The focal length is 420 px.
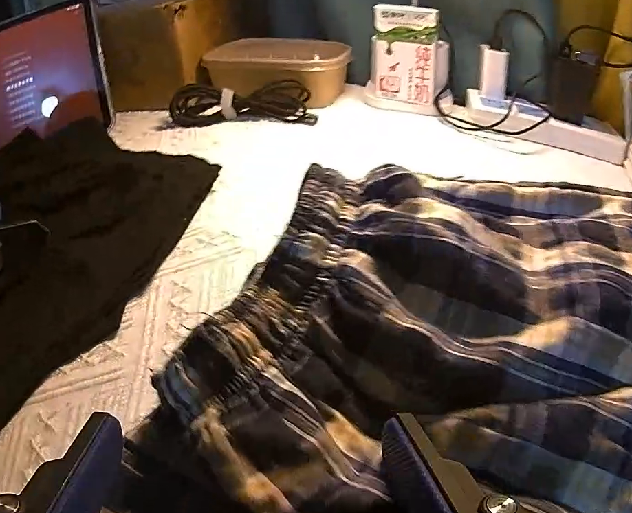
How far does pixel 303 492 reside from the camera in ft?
0.34

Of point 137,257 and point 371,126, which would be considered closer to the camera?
point 137,257

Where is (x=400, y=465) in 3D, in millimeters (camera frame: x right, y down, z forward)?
(22, 50, 94)

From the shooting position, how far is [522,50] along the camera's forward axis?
1.266ft

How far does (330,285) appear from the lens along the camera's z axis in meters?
0.15

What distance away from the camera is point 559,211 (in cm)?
16.6

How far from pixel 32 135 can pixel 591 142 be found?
0.58 metres

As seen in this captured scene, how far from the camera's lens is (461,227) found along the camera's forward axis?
149 mm

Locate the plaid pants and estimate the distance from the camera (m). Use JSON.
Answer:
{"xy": [497, 334], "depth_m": 0.129}

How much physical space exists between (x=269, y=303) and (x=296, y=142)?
0.834 feet

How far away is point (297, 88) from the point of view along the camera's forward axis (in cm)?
42.2

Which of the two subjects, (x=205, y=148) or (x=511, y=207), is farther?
(x=205, y=148)

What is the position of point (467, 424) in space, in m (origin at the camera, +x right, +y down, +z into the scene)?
(0.046, 0.047, 0.111)

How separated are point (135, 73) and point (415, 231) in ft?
1.43

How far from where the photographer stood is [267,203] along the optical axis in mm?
292

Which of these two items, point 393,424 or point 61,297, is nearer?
point 393,424

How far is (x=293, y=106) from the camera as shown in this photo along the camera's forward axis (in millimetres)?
420

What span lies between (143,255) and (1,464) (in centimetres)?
14.3
